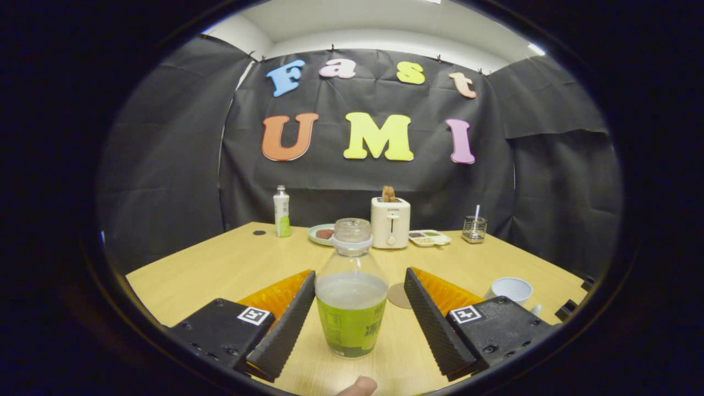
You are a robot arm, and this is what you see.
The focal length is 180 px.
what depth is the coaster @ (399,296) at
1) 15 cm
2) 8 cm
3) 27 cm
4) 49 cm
3)

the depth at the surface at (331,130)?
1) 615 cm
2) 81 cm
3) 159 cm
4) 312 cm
2)

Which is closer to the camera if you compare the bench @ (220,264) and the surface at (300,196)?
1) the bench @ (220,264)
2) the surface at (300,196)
1)

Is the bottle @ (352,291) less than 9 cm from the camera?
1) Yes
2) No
2)

